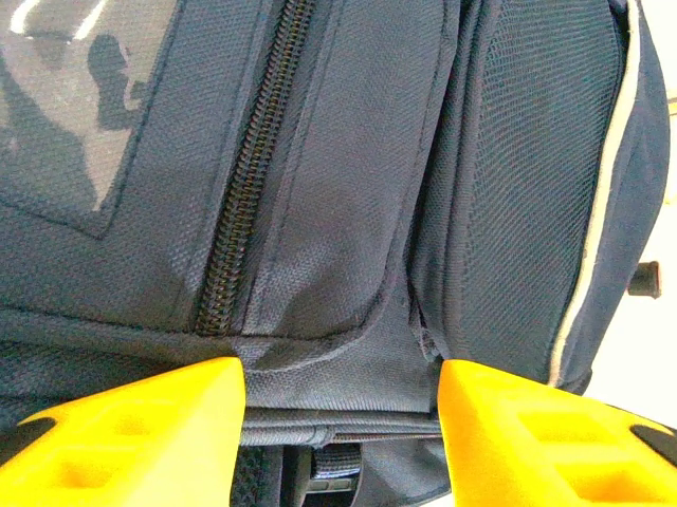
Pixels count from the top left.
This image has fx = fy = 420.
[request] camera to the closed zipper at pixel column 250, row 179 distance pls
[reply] 3.7 in
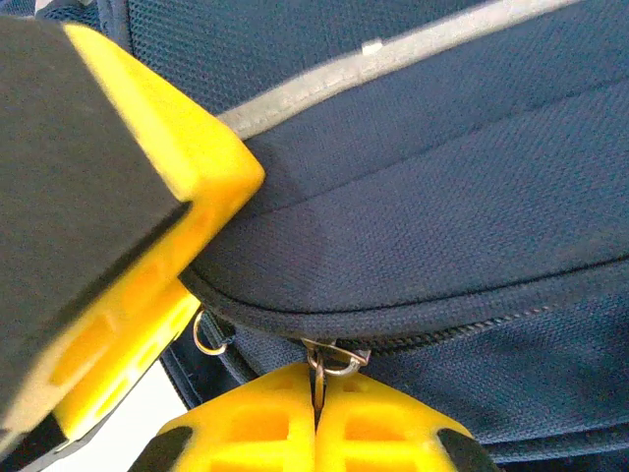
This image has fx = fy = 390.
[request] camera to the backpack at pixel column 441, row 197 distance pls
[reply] 3.1 in
